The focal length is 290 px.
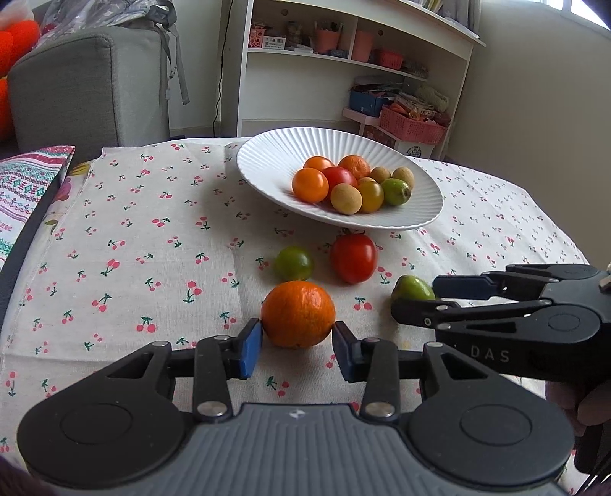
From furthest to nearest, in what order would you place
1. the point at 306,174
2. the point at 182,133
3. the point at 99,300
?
the point at 182,133
the point at 306,174
the point at 99,300

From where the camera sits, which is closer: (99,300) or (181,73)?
(99,300)

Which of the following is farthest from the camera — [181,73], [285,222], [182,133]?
[182,133]

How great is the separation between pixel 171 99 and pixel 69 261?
3.460ft

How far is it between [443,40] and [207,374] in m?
1.288

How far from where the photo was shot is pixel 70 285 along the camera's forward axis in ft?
0.557

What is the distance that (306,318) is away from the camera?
140mm

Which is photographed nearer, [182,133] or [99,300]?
[99,300]

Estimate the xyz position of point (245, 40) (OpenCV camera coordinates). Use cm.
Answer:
(-14.7, -62.8, 62.1)

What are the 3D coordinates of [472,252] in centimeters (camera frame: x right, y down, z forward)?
(19.2, -1.0, 26.8)

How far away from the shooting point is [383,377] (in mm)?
75

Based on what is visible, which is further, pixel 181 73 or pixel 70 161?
pixel 181 73

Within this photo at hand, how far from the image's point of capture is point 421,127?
3.407ft

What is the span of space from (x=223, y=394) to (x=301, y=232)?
0.641 feet

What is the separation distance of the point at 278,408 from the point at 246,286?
0.142 meters

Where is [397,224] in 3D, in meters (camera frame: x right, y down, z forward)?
(0.082, -0.030, 0.222)

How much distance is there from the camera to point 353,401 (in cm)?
14.8

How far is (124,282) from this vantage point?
18.3cm

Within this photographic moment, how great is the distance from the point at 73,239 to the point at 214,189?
15.4 cm

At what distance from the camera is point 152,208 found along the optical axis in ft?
0.813

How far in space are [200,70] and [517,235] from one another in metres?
1.171

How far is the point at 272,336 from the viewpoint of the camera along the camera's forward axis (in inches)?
5.86

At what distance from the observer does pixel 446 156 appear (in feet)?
4.025
